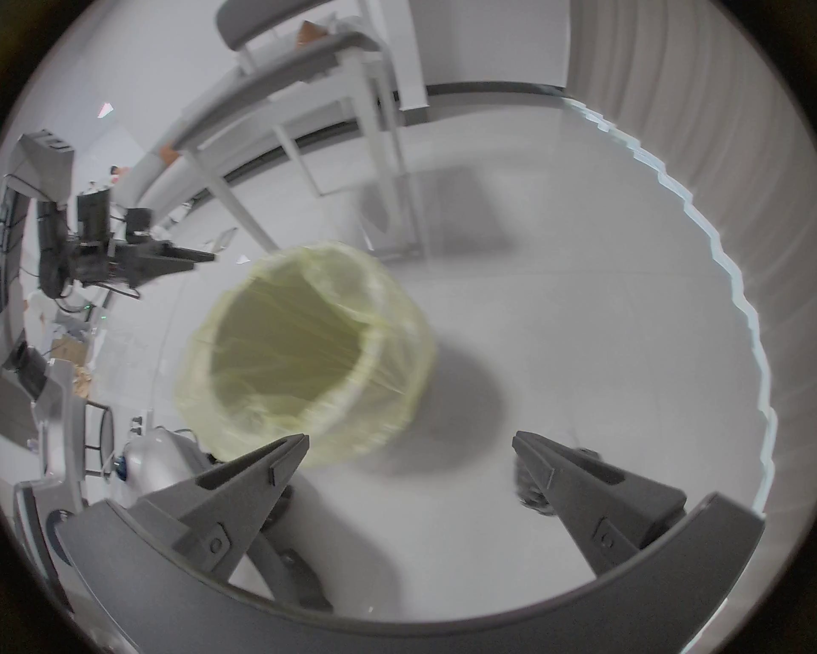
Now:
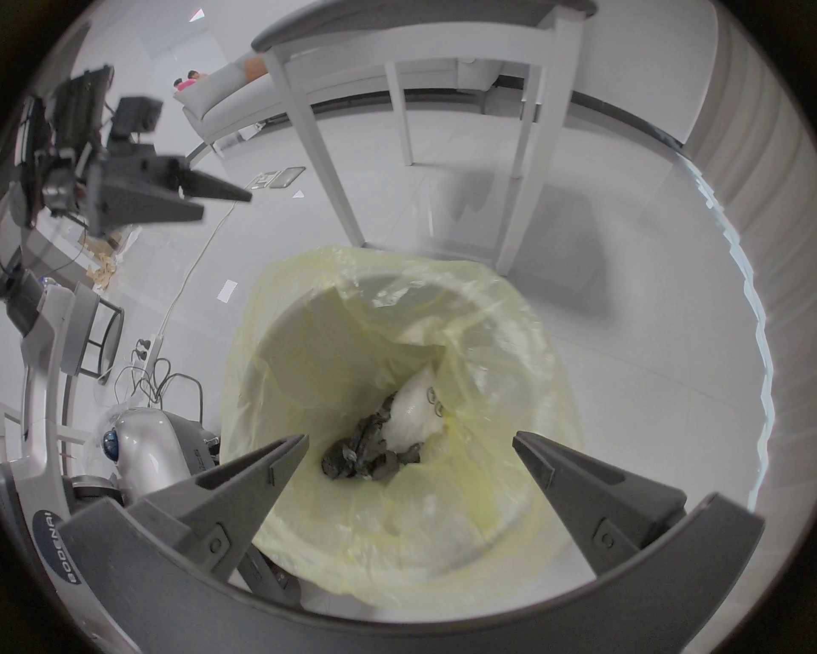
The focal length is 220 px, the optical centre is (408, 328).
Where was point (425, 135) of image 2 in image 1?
[327, 168]
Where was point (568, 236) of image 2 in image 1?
[456, 201]
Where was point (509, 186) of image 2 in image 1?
[400, 184]
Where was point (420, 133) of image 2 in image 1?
[322, 169]
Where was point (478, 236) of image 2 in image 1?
[382, 230]
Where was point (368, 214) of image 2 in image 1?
[295, 247]
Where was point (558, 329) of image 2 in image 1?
[464, 270]
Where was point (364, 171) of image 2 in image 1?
[284, 215]
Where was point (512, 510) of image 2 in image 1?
[376, 346]
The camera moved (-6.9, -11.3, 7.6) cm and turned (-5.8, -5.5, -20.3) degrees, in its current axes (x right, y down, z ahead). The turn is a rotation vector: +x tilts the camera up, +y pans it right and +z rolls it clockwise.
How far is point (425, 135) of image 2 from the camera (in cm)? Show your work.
Match in image 1: (327, 168)
Lens distortion: too large to triangulate
Estimated depth ≈ 69.1 cm
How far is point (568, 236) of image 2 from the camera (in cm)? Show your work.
Match in image 1: (456, 201)
Lens distortion: too large to triangulate
Estimated depth ≈ 42.9 cm
